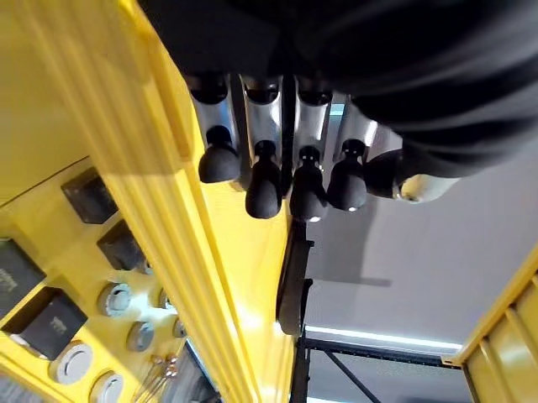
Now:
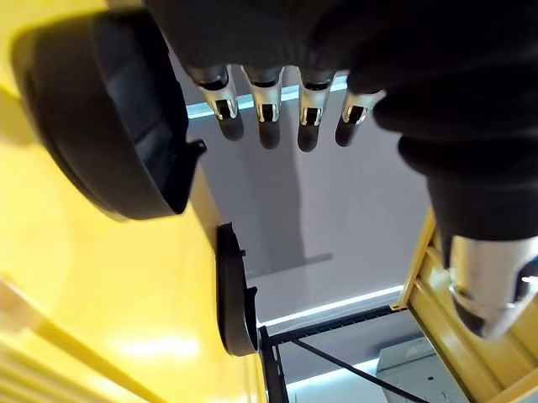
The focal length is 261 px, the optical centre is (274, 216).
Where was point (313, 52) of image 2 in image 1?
on the gripper
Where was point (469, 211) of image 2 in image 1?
on the gripper
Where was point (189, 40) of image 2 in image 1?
on the gripper
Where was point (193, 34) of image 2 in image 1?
on the gripper
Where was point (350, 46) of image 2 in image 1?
on the gripper
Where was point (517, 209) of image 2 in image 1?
on the gripper
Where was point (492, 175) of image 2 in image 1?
on the gripper
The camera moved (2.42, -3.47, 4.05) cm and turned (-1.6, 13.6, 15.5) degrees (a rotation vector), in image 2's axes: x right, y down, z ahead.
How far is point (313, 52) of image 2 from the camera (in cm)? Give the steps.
Match in image 1: it moves with the camera, so can't triangulate
Estimated depth ≈ 6.4 cm
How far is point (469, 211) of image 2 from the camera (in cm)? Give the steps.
Match in image 1: it moves with the camera, so can't triangulate
Estimated depth ≈ 7.5 cm
